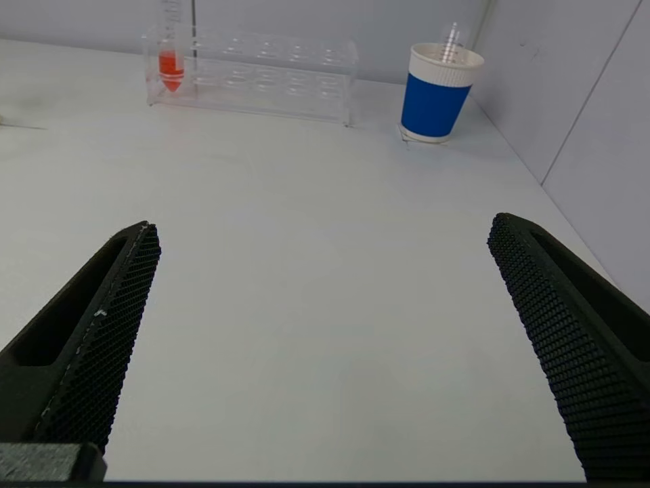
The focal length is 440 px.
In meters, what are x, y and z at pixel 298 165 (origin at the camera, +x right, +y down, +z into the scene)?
(-0.027, -0.077, 0.432)

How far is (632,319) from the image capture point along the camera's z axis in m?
0.091

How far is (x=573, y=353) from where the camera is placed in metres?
0.092

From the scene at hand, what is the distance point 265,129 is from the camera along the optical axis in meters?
0.484

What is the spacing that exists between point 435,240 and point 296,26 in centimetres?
42.6

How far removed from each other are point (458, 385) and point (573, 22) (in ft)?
1.275

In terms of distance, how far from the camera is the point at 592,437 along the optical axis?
8.5cm

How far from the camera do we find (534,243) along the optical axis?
0.112 metres

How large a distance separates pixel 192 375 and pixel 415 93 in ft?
1.257

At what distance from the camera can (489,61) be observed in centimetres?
62.1

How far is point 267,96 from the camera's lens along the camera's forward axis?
0.528m

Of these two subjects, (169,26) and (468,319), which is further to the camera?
(169,26)

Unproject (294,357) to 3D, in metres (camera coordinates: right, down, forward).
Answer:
(-0.018, 0.066, 0.254)

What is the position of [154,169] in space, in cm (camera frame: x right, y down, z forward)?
(-15.5, -6.7, 39.0)

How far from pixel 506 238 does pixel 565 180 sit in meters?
0.366

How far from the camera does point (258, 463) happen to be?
203mm

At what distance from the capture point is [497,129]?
1.893 ft

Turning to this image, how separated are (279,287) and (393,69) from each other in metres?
0.496

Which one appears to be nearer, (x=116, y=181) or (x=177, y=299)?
(x=177, y=299)

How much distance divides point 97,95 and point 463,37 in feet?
1.667

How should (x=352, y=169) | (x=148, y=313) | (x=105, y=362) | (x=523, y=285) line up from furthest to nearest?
(x=352, y=169), (x=148, y=313), (x=523, y=285), (x=105, y=362)

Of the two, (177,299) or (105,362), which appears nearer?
(105,362)

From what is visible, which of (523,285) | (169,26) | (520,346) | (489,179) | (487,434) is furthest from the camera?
(169,26)
